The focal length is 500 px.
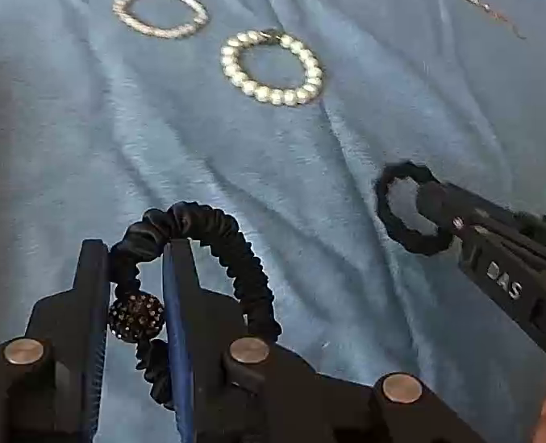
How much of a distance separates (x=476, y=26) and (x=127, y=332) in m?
0.445

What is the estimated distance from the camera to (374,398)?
0.079m

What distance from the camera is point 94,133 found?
10.18 inches

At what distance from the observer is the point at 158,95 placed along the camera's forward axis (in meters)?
0.285

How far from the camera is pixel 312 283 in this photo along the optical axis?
0.828ft

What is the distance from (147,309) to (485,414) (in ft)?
0.695

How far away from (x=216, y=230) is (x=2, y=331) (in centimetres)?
12.6

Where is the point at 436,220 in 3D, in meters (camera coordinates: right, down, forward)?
(0.087, 0.002, 0.252)

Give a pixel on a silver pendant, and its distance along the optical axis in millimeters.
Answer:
(491,11), 457 millimeters

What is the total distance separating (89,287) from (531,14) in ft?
1.886

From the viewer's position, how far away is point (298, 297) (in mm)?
246

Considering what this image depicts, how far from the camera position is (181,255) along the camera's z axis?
0.369ft

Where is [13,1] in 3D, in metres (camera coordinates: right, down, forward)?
(-0.180, -0.155, 0.290)

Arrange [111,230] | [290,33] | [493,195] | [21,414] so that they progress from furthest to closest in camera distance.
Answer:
[290,33] > [493,195] > [111,230] > [21,414]

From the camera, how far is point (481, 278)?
18.4 cm

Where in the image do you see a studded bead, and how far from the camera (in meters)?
(136, 318), 0.114 meters

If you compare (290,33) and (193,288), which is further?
(290,33)

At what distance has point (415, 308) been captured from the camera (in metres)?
0.262

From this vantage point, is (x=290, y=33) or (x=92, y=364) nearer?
(x=92, y=364)
